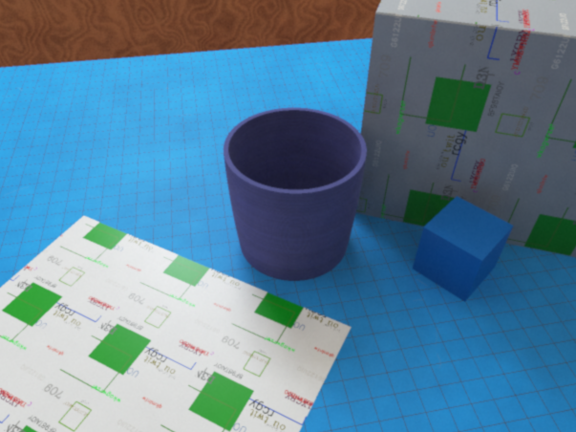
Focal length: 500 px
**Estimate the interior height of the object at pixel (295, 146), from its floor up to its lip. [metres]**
0.075 metres

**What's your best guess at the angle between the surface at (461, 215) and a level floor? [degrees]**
0 degrees

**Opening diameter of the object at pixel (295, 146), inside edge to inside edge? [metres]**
0.078 metres

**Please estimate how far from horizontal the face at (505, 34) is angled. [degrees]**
89 degrees

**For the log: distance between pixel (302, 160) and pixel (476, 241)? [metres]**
0.127 metres

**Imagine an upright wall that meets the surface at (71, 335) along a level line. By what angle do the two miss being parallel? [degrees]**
90 degrees

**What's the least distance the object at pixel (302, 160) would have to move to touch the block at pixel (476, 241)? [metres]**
0.042 metres

